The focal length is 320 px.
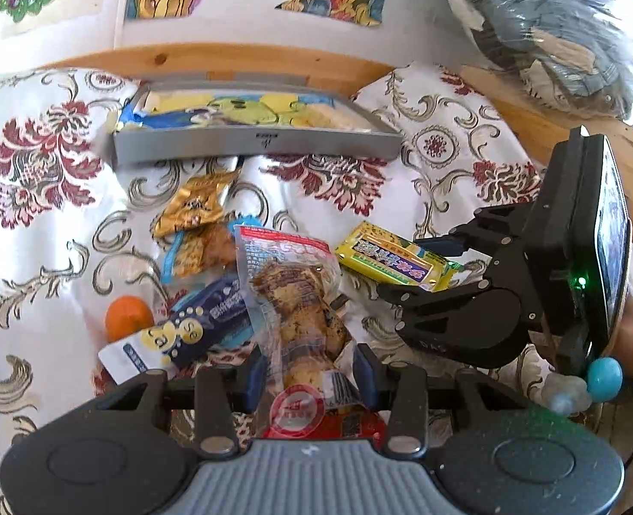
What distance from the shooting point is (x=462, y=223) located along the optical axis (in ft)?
1.14

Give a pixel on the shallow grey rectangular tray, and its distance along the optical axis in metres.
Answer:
[257,142], 0.333 metres

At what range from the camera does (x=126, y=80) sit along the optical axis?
37.9 centimetres

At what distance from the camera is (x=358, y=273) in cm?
27.2

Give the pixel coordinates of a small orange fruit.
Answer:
[128, 317]

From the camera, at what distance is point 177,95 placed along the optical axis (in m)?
0.46

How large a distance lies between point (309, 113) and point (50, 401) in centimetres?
47.0

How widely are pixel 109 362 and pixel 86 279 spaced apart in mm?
95

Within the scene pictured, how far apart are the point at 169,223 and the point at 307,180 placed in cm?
15.4

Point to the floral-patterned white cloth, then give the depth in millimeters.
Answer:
[42, 242], 199 millimeters

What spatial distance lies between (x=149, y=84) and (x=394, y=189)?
43.7cm

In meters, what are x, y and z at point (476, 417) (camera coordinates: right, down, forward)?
(0.040, 0.039, 0.064)

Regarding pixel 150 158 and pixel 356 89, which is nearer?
pixel 150 158

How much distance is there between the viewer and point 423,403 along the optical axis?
7.4 centimetres

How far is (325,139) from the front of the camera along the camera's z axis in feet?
1.18

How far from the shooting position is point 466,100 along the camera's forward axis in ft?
1.39

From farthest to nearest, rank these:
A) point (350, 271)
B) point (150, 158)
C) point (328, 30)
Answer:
point (328, 30) → point (150, 158) → point (350, 271)

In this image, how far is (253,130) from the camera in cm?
32.0

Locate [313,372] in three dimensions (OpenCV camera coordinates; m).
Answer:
(-0.001, 0.047, 0.124)

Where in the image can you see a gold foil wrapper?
(194, 206)

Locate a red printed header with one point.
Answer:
[291, 238]

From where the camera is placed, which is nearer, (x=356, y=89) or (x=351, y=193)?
(x=351, y=193)
